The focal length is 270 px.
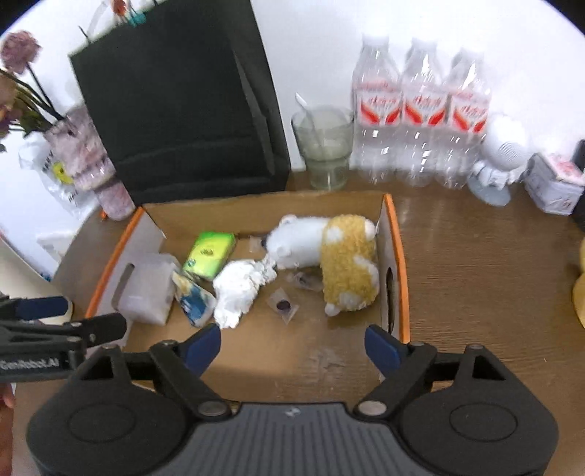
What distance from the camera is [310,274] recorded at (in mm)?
307

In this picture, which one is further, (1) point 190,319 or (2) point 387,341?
(1) point 190,319

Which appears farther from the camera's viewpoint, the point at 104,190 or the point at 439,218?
the point at 104,190

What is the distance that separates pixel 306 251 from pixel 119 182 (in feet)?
1.241

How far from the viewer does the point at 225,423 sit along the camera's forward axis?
5.0cm

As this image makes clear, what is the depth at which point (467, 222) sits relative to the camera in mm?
327

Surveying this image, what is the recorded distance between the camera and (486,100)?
0.793 feet

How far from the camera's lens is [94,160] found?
0.336m

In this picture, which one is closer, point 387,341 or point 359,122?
point 387,341

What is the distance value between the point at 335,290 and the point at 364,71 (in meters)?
0.271

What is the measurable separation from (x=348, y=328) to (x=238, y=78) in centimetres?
28.1

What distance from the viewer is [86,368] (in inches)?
2.46

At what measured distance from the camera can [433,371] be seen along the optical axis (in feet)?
0.258

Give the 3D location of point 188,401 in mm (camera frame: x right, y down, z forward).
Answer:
(-26, 34, 57)

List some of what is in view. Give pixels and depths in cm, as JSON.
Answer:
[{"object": "black paper bag", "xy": [176, 110], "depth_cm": 26.8}, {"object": "crumpled white tissue", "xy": [238, 289], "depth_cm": 28.5}, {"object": "pale plastic tub", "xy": [150, 289], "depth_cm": 29.0}, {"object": "green pack", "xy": [210, 253], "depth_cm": 33.0}, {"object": "cardboard box", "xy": [395, 234], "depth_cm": 24.1}, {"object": "white-and-yellow plush toy", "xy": [329, 256], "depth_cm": 26.9}]

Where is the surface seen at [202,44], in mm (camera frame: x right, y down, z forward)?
(-93, -222, 196)

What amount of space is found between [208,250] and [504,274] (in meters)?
0.385

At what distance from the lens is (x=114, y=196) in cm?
41.4
